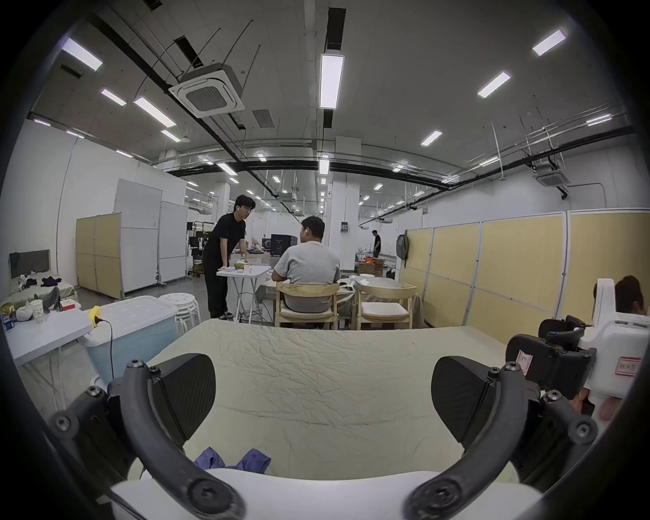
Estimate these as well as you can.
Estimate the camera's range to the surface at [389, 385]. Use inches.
approx. 26.1 in
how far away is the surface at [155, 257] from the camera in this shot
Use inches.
approx. 107.4 in
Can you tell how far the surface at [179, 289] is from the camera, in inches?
approx. 120.8 in
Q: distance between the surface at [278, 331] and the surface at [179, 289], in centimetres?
approx. 323.0 cm
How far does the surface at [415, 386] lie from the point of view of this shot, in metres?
approx. 0.642 m
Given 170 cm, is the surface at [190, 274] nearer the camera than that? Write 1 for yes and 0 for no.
0
